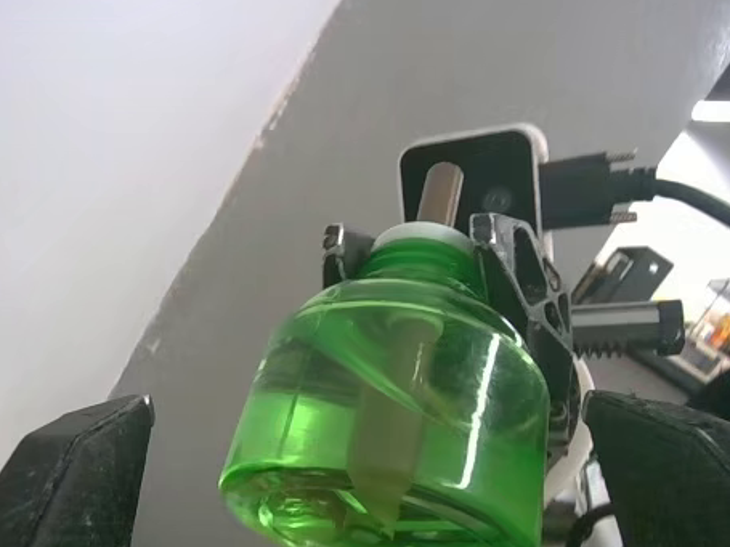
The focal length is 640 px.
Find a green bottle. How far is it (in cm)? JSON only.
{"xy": [389, 449], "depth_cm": 9.1}
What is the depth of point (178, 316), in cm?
73.8
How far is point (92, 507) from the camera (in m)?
0.077
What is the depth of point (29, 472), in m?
0.071
